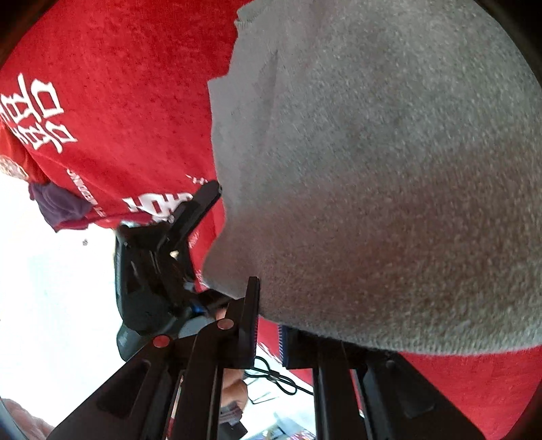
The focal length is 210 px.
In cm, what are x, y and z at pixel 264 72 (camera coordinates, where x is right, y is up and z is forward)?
(-0.2, 11.8, 12.4)

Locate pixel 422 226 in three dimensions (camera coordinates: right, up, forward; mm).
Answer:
(57, 1, 61)

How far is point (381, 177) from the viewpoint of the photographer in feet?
0.25

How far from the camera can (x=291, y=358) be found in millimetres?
72

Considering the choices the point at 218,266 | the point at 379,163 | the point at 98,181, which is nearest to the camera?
the point at 379,163

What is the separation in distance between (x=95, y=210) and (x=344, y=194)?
0.89 meters

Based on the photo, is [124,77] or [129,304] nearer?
[129,304]

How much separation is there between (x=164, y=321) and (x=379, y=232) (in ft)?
0.40

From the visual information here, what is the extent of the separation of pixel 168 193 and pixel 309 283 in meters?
0.62

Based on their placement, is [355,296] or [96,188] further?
[96,188]

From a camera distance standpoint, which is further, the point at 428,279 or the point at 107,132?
the point at 107,132

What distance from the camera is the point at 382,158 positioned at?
0.07 meters

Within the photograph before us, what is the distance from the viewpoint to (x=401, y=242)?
0.07m

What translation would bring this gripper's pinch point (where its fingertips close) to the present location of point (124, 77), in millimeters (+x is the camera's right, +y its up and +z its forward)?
(-199, 248, 49)

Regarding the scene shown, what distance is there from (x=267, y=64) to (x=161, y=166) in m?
0.41

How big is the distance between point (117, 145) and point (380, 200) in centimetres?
45.9

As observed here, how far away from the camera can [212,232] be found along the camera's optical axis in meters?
0.57

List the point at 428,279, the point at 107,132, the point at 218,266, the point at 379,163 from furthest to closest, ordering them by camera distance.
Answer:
the point at 107,132 → the point at 218,266 → the point at 379,163 → the point at 428,279

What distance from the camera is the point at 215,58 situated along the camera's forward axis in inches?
7.63

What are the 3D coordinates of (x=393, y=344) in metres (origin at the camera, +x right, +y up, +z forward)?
(0.045, -0.040, 0.055)

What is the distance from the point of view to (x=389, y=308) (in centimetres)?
6.1

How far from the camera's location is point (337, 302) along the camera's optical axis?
7.9 cm

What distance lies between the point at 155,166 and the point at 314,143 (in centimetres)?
45.1

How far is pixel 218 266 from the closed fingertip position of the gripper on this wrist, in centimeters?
4.9

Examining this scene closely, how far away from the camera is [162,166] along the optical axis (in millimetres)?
440

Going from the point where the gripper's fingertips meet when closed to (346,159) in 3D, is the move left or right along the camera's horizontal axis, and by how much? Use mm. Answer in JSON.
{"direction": "right", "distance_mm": 37}

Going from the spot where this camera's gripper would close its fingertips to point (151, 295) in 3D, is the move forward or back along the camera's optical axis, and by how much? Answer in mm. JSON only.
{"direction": "back", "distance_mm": 24}
